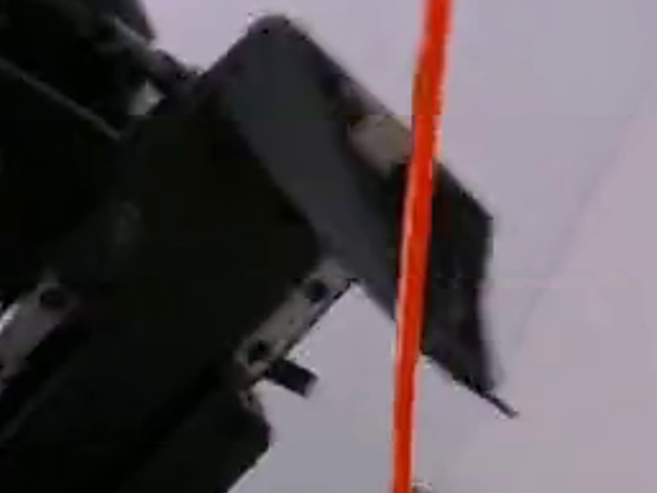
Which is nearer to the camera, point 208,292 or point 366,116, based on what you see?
point 366,116

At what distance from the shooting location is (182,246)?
214mm

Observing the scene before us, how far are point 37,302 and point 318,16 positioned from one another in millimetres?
707

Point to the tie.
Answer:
(440, 44)

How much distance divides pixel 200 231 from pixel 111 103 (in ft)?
0.216

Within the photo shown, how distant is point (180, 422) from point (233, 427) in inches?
0.47

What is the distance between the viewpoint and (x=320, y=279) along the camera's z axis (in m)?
0.230

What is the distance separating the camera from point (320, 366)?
0.962 m

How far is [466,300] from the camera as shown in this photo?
0.175 m

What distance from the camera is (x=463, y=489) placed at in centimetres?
92.4

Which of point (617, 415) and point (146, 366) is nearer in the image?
point (146, 366)

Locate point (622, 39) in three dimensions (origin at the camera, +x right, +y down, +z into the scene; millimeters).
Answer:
(277, -195, 921)

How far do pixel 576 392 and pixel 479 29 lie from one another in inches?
13.32

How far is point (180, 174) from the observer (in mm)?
205

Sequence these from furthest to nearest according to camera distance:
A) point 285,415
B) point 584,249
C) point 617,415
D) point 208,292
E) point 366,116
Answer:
point 285,415 → point 584,249 → point 617,415 → point 208,292 → point 366,116

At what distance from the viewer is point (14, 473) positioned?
230 millimetres

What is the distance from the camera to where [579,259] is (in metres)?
0.904

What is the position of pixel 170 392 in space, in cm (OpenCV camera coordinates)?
(-3.6, 3.3, 23.1)
